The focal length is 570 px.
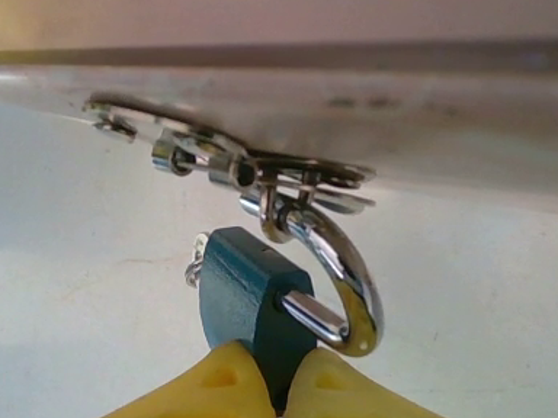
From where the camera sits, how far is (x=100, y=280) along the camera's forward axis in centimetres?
19.9

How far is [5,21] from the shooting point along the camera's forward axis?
0.066m

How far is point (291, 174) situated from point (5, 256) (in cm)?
23.1

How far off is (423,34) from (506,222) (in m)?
0.089

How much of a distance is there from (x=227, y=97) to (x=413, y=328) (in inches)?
3.54

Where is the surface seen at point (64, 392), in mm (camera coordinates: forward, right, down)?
(204, -76, 65)

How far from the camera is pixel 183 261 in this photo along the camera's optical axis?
17.0 centimetres

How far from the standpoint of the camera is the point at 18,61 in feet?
0.199

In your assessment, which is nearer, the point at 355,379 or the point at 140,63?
the point at 140,63

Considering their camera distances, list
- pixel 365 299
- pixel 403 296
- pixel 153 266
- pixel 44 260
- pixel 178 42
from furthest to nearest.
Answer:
1. pixel 44 260
2. pixel 153 266
3. pixel 403 296
4. pixel 365 299
5. pixel 178 42

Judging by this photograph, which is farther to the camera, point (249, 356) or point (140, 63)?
point (249, 356)

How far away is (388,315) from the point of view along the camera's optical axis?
0.122 meters

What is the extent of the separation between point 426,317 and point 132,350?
10.2 centimetres

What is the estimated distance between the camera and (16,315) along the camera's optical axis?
240 millimetres

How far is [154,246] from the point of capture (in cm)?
18.1

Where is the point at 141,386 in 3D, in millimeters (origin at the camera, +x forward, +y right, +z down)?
(175, -42, 54)

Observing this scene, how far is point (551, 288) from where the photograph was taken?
101 mm

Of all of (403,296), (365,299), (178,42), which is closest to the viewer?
(178,42)

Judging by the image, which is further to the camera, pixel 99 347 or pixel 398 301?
pixel 99 347

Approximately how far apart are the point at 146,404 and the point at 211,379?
0.011 metres

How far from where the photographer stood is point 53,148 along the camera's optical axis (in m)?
0.241

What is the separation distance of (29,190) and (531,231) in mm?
214

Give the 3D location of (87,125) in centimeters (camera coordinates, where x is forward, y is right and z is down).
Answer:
(22.3, -7.6, -3.3)
